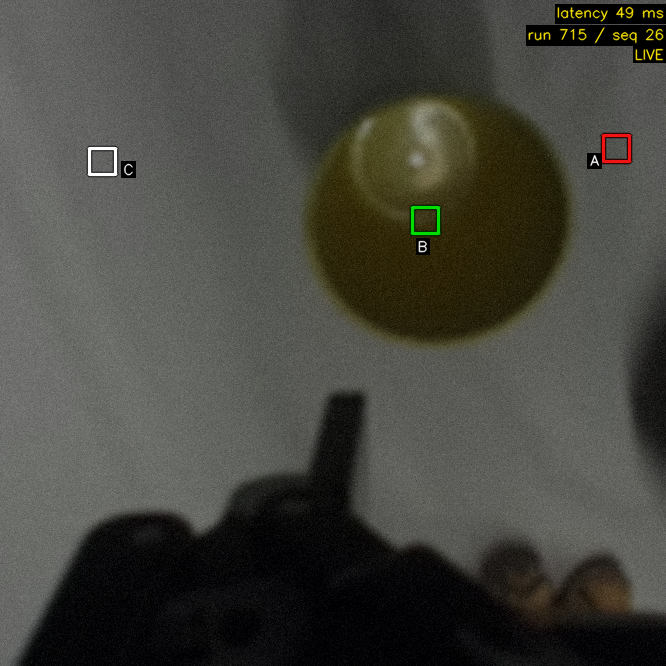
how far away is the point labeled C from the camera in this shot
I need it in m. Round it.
0.31
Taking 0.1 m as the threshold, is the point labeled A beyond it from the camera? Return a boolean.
true
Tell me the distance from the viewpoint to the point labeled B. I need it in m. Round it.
0.31
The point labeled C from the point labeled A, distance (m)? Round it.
0.19
